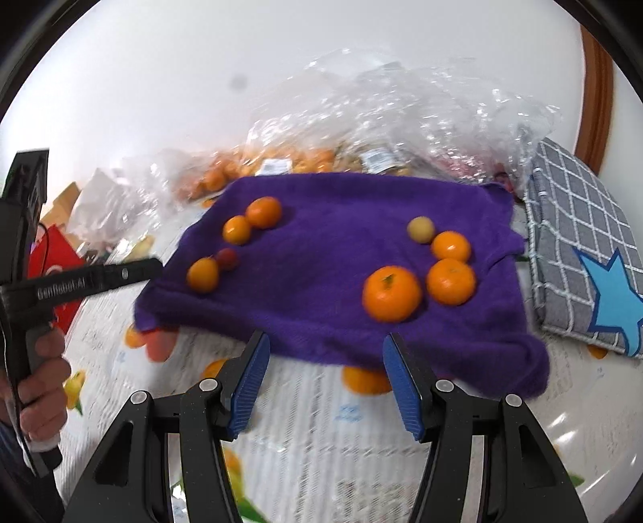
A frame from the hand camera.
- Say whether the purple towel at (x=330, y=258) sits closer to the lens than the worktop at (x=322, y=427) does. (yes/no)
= No
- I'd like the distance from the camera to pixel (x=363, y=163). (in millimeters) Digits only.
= 309
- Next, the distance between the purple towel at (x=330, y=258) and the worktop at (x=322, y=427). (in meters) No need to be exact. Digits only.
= 0.15
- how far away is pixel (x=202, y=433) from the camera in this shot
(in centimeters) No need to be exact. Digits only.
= 5
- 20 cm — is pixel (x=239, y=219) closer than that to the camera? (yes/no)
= No
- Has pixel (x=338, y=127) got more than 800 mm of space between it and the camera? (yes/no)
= No
